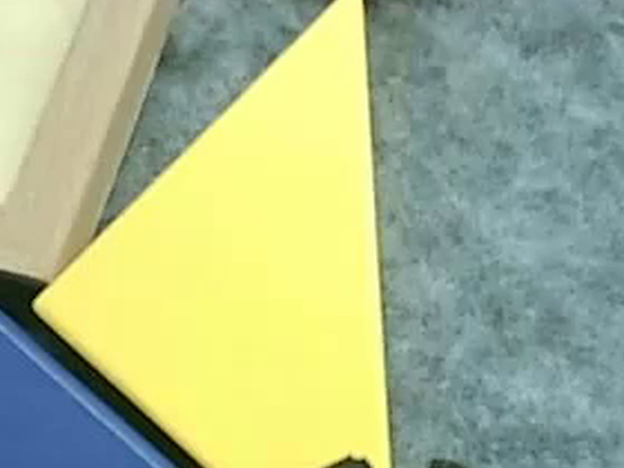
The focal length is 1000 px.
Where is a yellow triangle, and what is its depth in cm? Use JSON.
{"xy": [223, 299], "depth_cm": 14.2}
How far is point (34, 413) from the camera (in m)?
0.136
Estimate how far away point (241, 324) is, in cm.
14.2
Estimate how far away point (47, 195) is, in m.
0.144
